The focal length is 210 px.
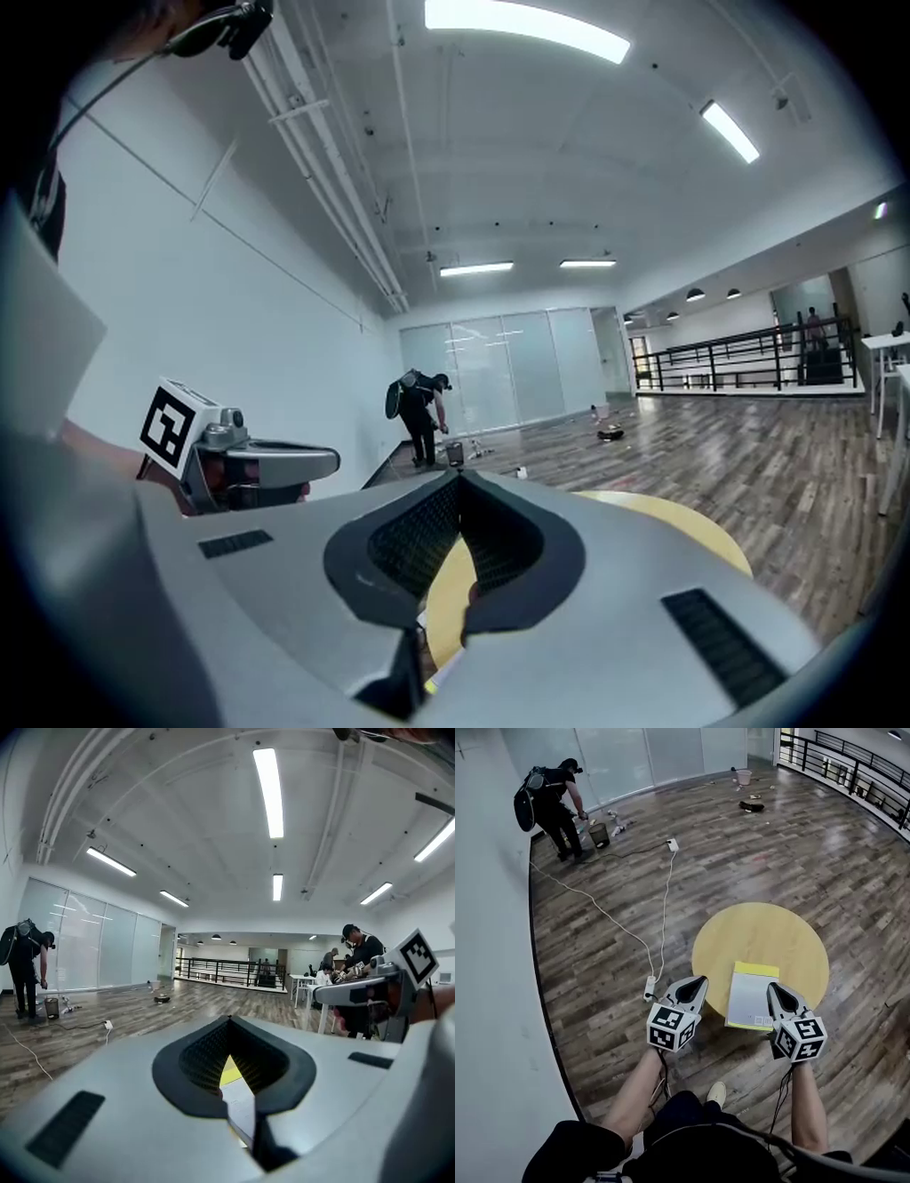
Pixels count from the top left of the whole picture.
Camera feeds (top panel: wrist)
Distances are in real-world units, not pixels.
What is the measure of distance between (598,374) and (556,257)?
283.6cm

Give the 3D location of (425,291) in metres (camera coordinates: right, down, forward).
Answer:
(-0.699, -1.605, 4.321)

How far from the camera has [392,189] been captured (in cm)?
233.2

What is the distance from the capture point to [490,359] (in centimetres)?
433.8

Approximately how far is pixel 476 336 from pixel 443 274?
1.509 metres

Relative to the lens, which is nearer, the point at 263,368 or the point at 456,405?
the point at 263,368

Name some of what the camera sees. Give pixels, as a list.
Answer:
- table (700, 528)

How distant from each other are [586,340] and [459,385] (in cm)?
311.2

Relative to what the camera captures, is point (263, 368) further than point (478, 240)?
No

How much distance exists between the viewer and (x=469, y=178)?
2351 millimetres

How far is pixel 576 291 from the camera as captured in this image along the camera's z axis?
4539 millimetres

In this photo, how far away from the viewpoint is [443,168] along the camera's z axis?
2.149 m

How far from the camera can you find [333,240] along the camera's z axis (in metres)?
2.189

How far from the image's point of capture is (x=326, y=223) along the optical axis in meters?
1.992

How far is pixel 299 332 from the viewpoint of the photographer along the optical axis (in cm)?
154.3

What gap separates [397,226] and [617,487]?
433.3 cm

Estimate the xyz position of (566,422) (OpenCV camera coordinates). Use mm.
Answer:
(2040, 1056, 3786)

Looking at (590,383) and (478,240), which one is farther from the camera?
(590,383)
